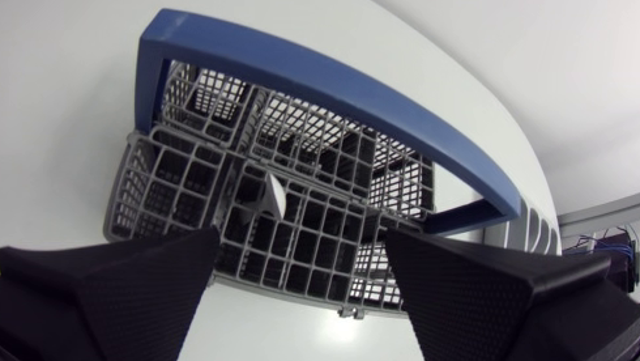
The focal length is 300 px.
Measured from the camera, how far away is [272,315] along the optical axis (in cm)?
27.1

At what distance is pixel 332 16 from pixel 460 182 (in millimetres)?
335

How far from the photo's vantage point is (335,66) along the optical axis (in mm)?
93

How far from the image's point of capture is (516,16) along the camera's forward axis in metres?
0.408

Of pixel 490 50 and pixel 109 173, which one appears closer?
pixel 109 173

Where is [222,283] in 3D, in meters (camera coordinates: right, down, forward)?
(-0.052, 0.057, 0.150)

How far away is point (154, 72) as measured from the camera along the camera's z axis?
0.304 ft

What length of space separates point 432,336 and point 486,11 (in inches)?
22.74

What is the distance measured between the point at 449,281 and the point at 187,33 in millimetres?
107

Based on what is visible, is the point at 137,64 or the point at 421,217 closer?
the point at 137,64

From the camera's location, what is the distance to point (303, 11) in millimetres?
386

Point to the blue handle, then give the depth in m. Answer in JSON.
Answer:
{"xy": [328, 76], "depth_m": 0.091}

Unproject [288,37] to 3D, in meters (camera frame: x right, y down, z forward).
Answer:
(-0.041, -0.190, 0.360)

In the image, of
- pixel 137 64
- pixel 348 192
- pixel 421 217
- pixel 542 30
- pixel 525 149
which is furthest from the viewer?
pixel 525 149

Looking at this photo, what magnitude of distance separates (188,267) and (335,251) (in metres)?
0.115

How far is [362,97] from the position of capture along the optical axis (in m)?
0.094

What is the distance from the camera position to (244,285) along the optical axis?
15.4 cm

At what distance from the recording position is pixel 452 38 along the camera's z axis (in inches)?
20.33
